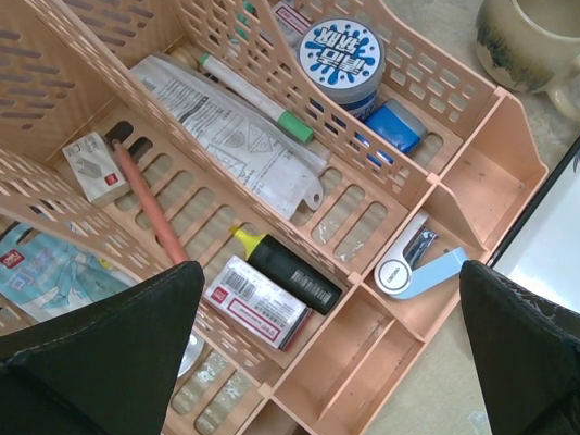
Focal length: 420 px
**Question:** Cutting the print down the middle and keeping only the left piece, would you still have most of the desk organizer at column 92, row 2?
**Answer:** yes

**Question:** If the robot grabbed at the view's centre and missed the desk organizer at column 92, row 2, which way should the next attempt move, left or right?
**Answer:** left

